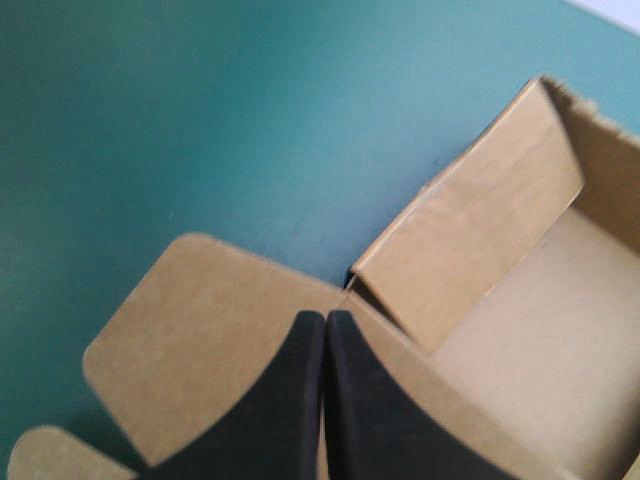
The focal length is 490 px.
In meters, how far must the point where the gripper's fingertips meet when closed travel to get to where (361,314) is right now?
0.156

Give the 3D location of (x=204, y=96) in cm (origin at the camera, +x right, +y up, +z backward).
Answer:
(-9.9, 10.4, -42.7)

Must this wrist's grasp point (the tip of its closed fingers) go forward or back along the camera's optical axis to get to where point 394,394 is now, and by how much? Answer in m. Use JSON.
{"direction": "back", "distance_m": 0.040}

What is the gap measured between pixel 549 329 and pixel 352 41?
29.3 cm

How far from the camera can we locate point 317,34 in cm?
45.1

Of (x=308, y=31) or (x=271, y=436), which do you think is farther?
(x=308, y=31)

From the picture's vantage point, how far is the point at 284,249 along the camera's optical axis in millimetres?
394

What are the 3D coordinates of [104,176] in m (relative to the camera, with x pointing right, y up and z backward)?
(-0.173, 0.033, -0.402)

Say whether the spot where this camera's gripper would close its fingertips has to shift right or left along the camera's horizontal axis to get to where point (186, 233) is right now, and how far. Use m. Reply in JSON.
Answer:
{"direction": "left", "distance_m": 0.106}

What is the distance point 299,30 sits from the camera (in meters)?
0.451

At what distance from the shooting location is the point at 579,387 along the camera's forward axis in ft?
1.193

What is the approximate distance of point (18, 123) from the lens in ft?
1.347

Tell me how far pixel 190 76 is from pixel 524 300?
330 mm

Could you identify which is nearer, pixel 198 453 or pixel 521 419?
pixel 198 453

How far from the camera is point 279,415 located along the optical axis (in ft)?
0.247

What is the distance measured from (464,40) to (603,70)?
130 mm

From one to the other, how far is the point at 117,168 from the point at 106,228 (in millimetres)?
51

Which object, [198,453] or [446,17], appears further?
[446,17]

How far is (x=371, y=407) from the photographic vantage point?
78 millimetres

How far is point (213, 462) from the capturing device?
0.202 ft

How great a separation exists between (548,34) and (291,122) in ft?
0.842

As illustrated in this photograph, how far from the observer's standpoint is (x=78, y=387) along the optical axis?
0.357 m

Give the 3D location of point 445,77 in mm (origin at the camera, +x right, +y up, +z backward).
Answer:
(114, 125, -447)

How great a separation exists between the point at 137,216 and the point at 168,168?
0.152ft

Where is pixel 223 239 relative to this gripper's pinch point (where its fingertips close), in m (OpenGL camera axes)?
(-0.077, 0.014, -0.270)
